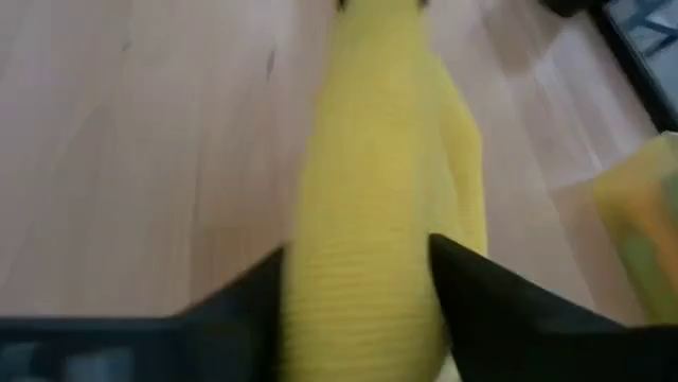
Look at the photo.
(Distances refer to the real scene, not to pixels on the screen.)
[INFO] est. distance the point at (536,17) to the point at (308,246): 48.4 cm
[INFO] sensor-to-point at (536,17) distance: 42.3 cm
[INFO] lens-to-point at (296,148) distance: 21.7 cm
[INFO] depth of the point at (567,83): 38.0 cm
